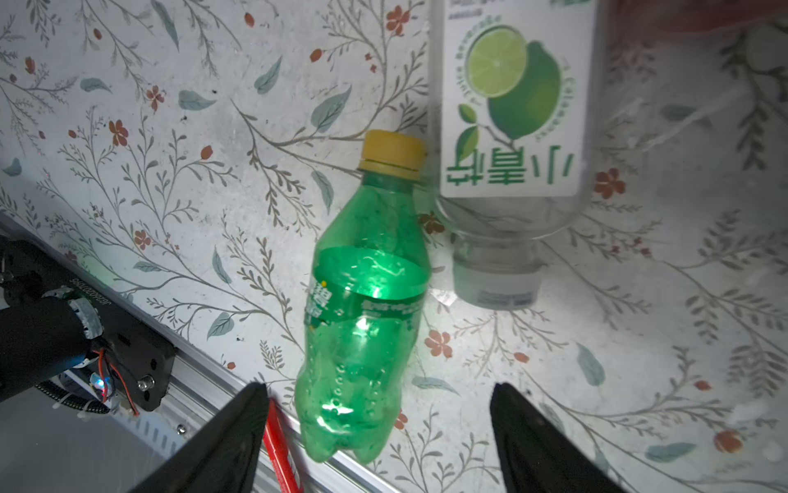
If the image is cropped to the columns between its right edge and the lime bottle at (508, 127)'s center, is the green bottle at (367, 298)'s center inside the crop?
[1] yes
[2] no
2
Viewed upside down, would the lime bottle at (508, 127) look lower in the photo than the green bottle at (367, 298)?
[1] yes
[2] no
1
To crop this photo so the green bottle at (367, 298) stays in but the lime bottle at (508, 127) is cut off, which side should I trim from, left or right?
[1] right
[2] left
1
